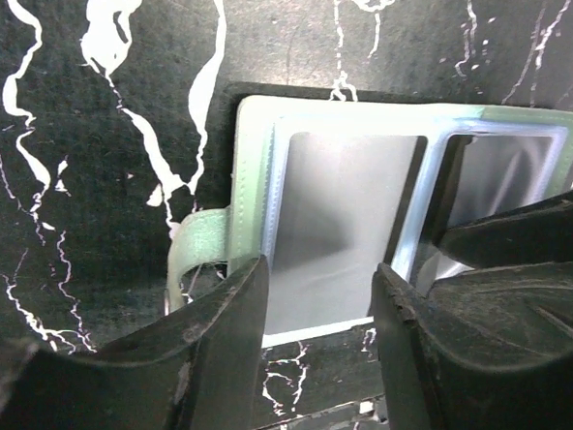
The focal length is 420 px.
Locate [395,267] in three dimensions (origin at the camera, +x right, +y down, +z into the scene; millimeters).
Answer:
(49, 24, 184)

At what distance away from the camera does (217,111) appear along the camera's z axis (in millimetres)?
131

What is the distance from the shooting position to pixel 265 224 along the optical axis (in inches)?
5.90

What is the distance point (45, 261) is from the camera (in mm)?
137

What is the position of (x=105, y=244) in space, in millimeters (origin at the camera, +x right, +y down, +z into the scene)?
(-59, 10, 141)

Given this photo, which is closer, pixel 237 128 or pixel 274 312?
pixel 237 128

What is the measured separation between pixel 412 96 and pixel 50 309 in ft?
0.48

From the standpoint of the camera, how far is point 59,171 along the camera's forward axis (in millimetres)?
126

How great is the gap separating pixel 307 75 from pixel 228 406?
0.325ft

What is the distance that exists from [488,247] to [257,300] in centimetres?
11.1

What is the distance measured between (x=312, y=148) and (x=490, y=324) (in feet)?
0.28

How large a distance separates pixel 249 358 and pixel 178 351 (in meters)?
0.04

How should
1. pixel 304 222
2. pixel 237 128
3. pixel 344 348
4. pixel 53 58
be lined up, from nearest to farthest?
pixel 53 58, pixel 237 128, pixel 304 222, pixel 344 348

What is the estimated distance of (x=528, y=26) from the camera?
6.00 inches

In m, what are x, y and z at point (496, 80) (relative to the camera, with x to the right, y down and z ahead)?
(0.084, -0.054, 0.159)

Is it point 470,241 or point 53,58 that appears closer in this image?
point 53,58

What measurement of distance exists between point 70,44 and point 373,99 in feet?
0.30

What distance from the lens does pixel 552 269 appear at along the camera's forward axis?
0.13m

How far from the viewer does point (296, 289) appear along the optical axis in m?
0.17

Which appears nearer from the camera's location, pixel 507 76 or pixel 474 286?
pixel 474 286

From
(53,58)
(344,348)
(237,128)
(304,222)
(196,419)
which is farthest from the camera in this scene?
(344,348)

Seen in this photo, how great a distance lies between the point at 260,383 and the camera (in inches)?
7.91

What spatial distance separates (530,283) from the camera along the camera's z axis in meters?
0.12
